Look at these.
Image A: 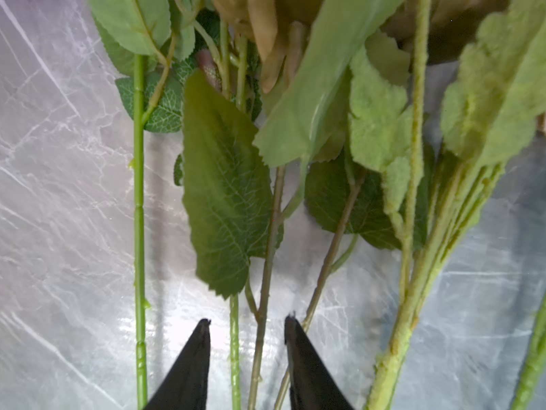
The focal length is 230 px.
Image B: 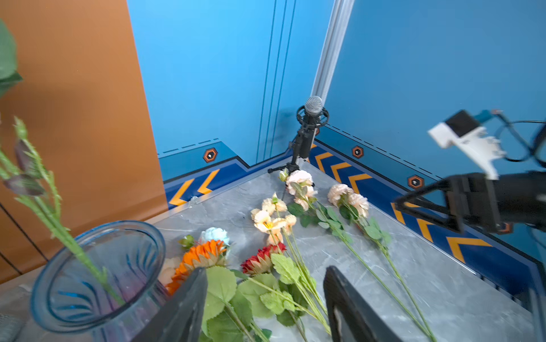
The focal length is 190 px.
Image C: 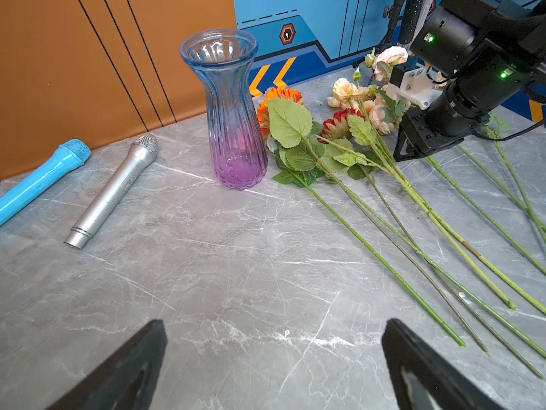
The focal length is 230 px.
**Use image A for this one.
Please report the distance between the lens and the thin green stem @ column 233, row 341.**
5.3 in

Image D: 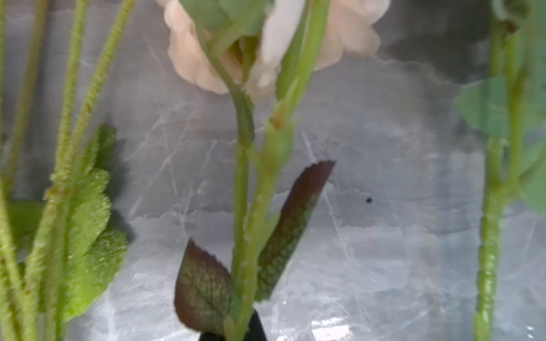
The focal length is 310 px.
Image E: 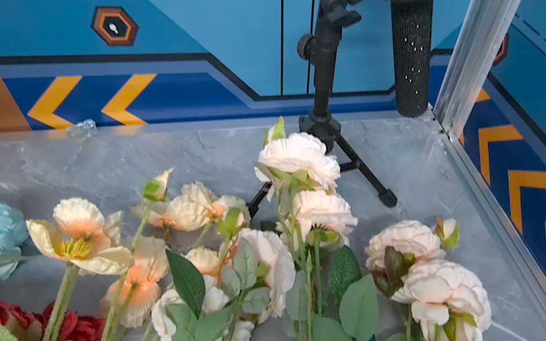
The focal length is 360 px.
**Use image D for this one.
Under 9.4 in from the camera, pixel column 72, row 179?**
Yes

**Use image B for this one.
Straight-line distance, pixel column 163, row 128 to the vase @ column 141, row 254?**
11.4 in

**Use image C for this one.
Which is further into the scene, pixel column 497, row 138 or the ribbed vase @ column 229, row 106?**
Pixel column 497, row 138

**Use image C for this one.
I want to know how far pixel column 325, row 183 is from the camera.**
17.2 in

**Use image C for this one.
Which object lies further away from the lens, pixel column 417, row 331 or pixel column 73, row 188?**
Pixel column 73, row 188

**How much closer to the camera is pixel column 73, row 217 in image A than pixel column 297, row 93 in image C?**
11.5 in

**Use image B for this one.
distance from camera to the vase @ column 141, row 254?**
8.6 in

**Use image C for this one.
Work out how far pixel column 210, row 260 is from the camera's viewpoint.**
14.3 in

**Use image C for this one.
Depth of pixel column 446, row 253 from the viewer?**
13.7 in

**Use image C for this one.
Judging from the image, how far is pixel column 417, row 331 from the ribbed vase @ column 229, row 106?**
14.7 in

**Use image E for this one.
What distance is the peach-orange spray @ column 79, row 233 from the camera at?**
11.9 in

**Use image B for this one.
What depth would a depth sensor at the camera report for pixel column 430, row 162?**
22.1 in

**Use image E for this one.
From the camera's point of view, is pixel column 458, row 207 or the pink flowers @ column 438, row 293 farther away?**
Pixel column 458, row 207

